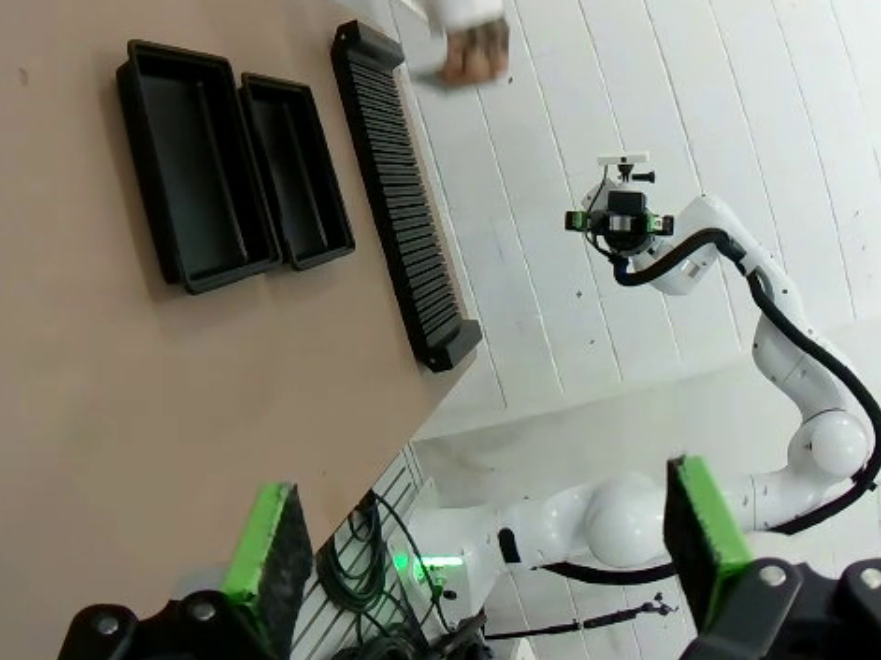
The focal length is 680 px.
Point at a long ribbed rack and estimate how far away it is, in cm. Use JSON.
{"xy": [399, 191], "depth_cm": 91.6}
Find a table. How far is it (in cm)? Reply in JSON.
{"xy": [21, 380], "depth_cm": 29.7}
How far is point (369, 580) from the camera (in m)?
0.845
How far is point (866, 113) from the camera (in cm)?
180.1
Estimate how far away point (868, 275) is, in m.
1.857
